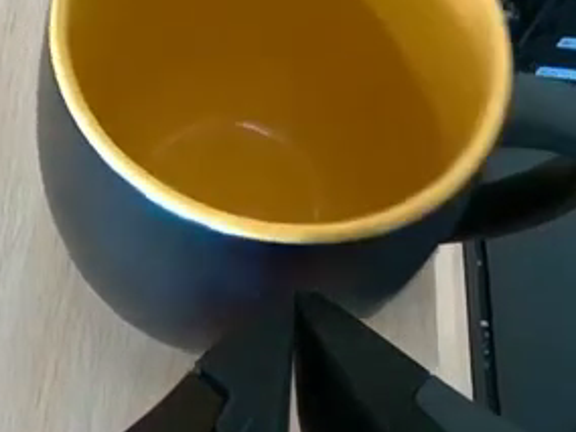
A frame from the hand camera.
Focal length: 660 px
How far back from the lens is the surface at (216, 130)? Give it in centimeters. Approximately 17.3 cm.
How far back from the lens is the surface at (398, 1)? Give it in centimeters. Approximately 14.8 cm.
How far back from the lens is the surface at (151, 17)? Give it in centimeters. Approximately 14.9 cm.
